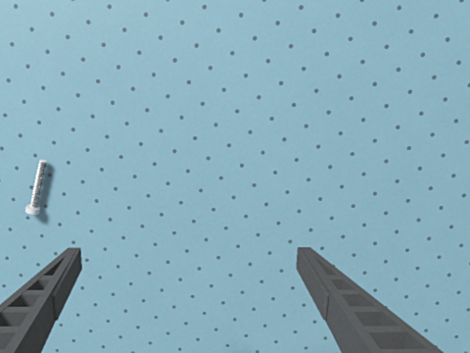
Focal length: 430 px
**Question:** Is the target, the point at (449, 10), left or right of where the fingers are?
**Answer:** right

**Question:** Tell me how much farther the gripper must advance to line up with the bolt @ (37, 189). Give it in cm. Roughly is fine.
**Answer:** 9 centimetres

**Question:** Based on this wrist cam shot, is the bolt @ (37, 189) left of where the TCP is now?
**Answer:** yes

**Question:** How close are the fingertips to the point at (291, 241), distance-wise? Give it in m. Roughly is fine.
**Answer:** 0.11 metres

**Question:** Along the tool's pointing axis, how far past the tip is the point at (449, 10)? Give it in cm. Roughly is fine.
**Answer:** 9 centimetres

